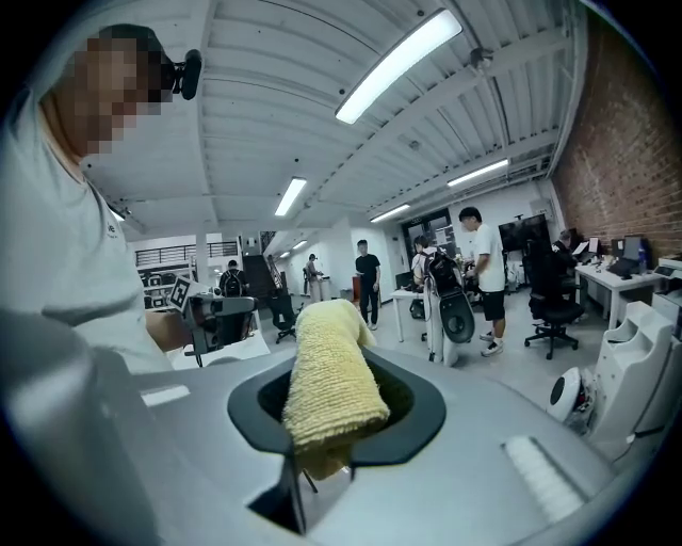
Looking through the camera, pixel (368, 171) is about 258.2 centimetres away.
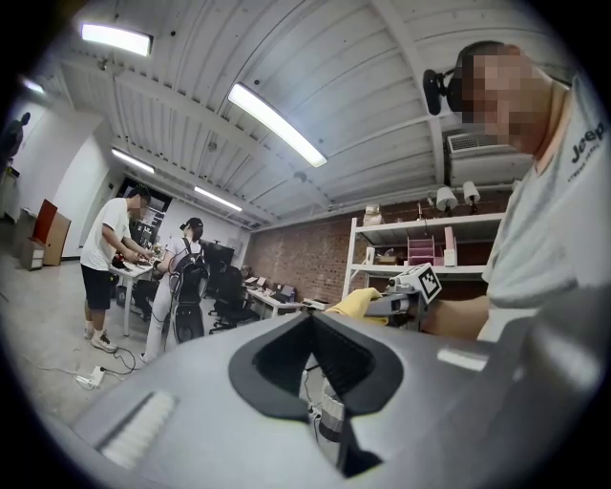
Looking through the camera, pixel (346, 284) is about 145.4 centimetres away.
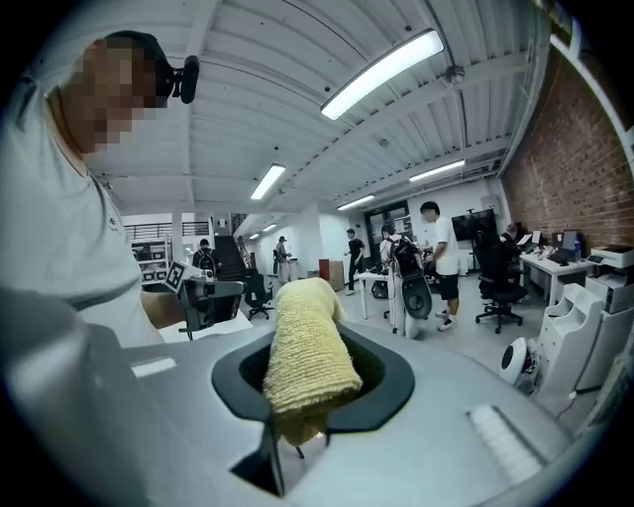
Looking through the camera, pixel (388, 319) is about 208.0 centimetres away.
